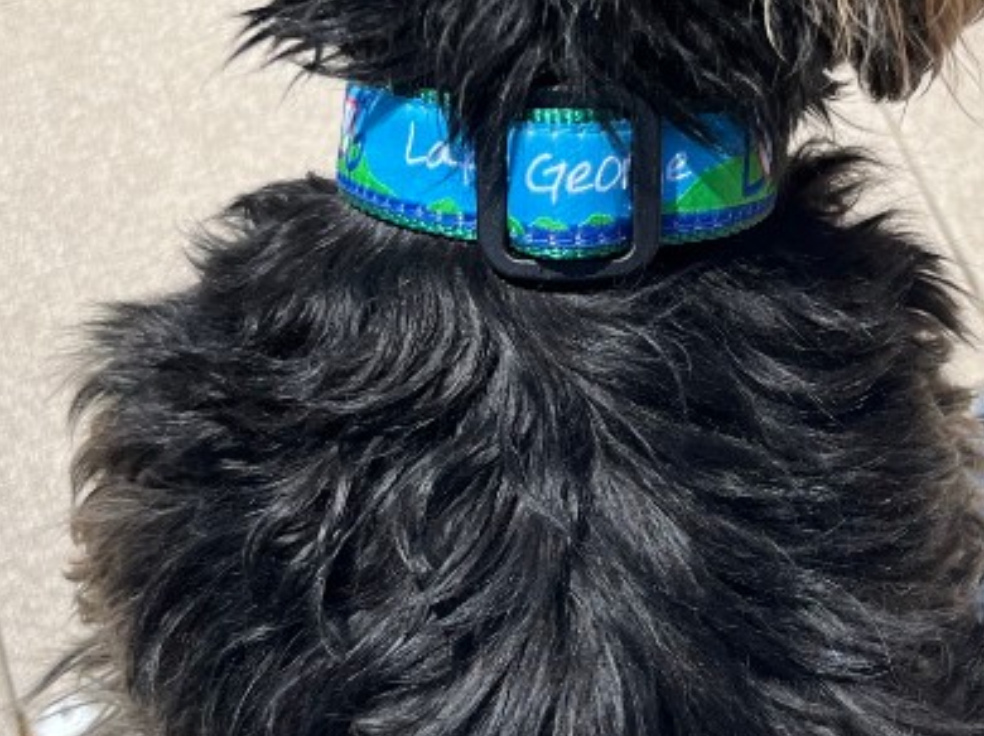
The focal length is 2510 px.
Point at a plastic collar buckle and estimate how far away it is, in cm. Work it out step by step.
Location: (574, 268)
Edge pixels: (480, 248), (664, 162)
Size in the image = sqrt((664 - 480)**2 + (248 - 162)**2) = 203 px
Physical size ~ 5.5 cm
Depth = focal length * physical size / size in the image = 2510 * 5.5 / 203 = 68.0 cm
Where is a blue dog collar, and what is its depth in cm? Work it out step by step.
Location: (548, 185)
Edge pixels: (339, 165), (773, 202)
Size in the image = sqrt((773 - 339)**2 + (202 - 165)**2) = 436 px
Physical size ~ 12.0 cm
Depth = focal length * physical size / size in the image = 2510 * 12.0 / 436 = 69.1 cm
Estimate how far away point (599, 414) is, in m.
0.695
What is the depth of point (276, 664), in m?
0.699
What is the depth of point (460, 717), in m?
0.673
